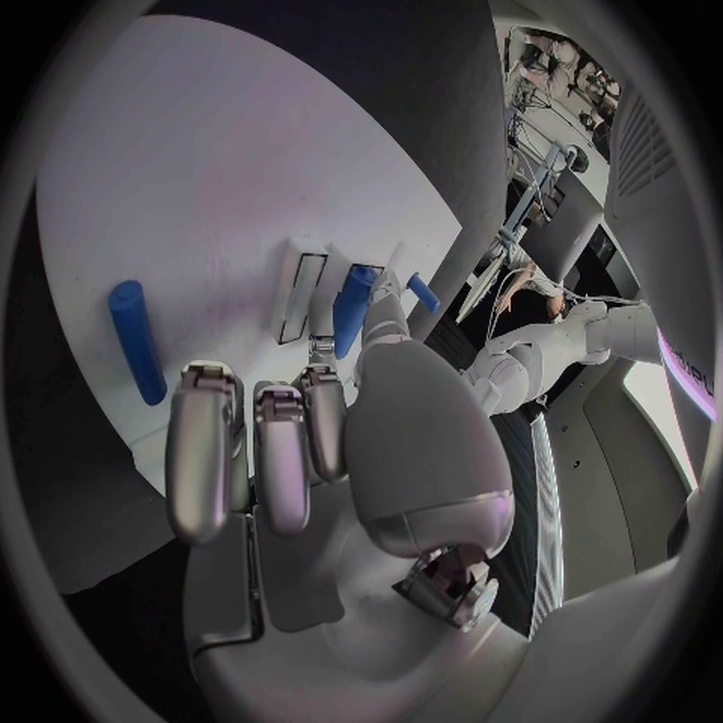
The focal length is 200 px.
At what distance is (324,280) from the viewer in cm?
11.9

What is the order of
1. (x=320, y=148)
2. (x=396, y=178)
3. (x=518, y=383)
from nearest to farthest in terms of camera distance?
1. (x=320, y=148)
2. (x=396, y=178)
3. (x=518, y=383)

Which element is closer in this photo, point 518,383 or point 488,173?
point 488,173

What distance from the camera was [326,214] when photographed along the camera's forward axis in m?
0.10

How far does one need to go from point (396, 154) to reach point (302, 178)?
0.228ft

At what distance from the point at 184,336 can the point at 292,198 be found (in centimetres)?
7.9

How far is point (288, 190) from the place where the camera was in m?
0.08

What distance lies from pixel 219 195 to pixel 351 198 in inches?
2.97

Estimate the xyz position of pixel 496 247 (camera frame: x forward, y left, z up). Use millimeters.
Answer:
(1248, -1080, 692)

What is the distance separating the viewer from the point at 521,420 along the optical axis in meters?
2.18

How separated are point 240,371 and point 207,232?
3.42 inches

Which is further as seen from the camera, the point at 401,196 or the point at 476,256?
the point at 476,256

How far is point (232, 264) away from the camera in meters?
0.08

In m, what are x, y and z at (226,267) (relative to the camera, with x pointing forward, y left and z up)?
(0.081, 0.061, 0.035)

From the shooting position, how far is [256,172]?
0.06m

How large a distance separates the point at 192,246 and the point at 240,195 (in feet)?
0.09

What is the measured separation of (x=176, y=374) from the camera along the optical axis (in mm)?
90

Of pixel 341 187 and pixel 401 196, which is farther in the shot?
pixel 401 196

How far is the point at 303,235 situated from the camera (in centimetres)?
10.3

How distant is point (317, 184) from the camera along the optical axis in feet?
0.29

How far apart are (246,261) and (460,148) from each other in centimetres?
20.7

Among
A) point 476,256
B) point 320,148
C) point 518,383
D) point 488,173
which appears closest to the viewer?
point 320,148

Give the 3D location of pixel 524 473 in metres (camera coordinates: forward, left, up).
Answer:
(1.676, -1.906, -1.022)
